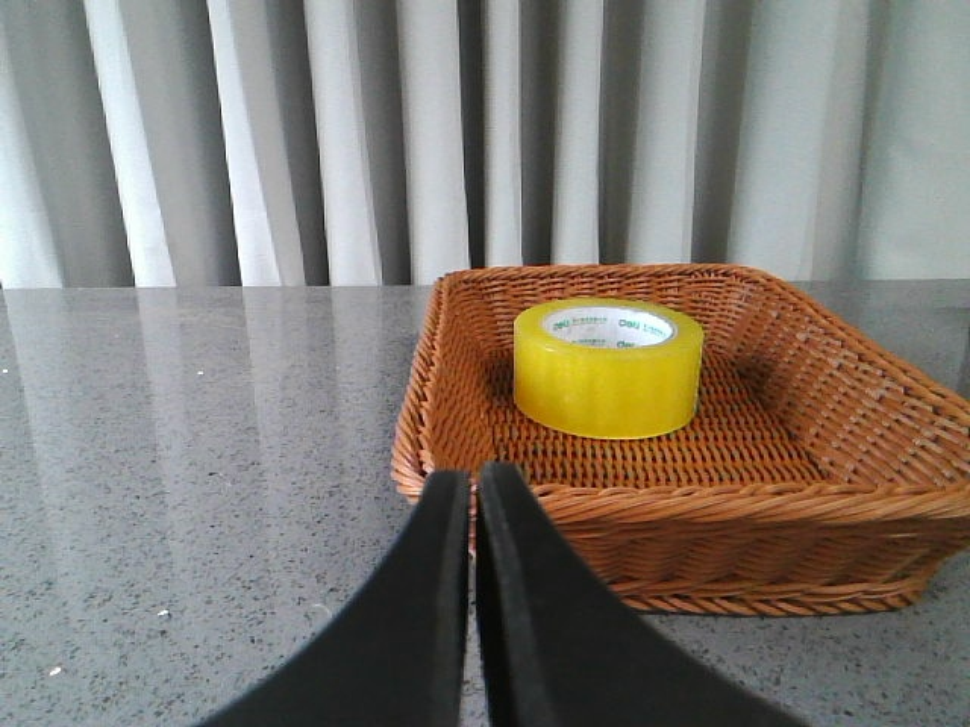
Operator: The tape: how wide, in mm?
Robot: 109
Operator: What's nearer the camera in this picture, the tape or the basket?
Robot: basket
